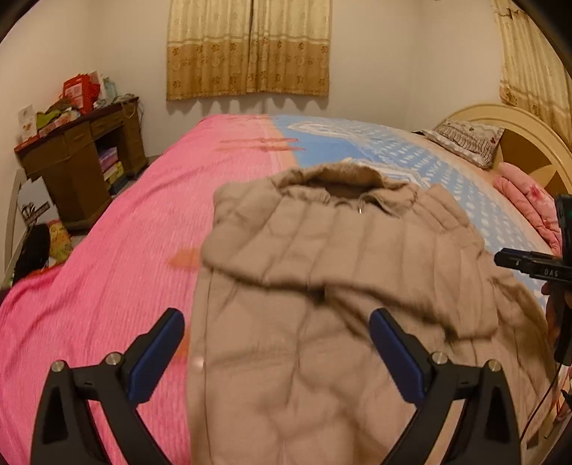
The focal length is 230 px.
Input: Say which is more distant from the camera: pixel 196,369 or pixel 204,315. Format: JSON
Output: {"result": "pixel 204,315"}
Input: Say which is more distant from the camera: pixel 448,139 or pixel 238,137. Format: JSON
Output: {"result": "pixel 448,139"}
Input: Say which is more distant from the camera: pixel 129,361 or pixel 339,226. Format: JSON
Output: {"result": "pixel 339,226"}
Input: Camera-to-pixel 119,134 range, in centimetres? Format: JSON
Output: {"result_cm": 140.0}
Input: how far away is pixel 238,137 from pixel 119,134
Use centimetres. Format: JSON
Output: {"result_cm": 151.5}
